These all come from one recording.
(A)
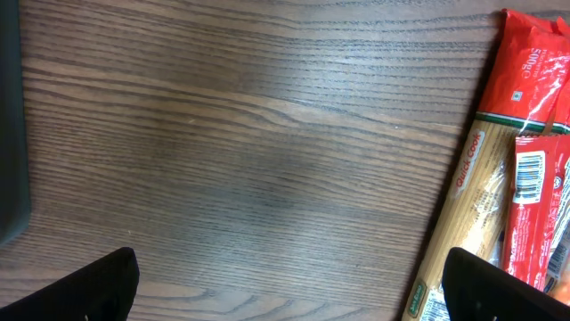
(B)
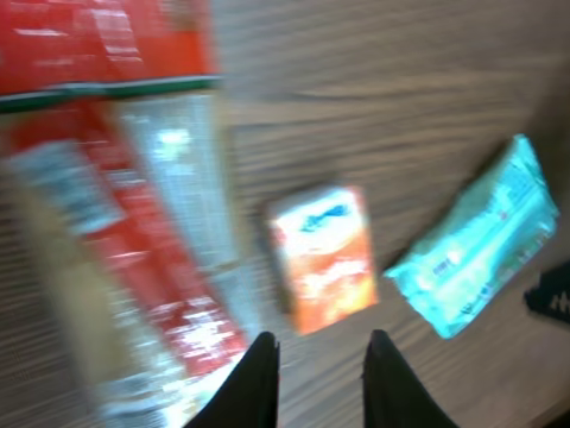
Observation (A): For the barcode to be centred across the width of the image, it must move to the left.
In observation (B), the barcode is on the left.
